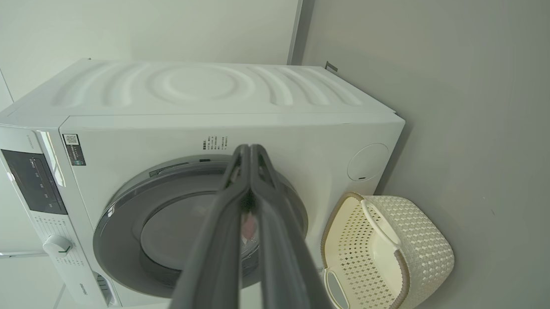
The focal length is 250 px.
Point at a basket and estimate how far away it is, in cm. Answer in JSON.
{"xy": [426, 245], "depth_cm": 43.3}
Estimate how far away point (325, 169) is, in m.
0.516
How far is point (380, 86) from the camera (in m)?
0.614
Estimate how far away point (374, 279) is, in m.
0.612
